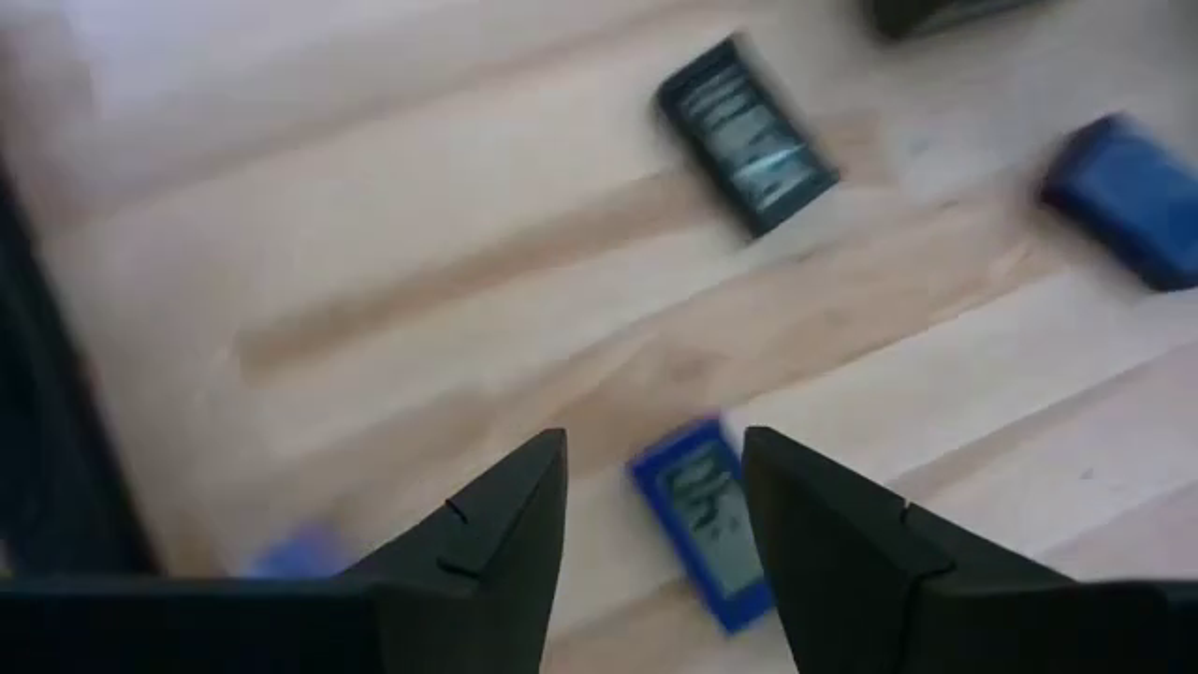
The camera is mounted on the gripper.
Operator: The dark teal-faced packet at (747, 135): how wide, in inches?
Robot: 1.3 in.
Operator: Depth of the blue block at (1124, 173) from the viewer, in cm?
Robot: 20.9 cm.
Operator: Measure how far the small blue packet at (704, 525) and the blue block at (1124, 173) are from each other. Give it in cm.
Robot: 19.0 cm.
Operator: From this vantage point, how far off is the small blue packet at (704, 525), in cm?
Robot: 19.4 cm.
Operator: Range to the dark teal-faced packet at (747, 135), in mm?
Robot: 200 mm.
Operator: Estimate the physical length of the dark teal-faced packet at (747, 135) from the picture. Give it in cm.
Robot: 6.1 cm.
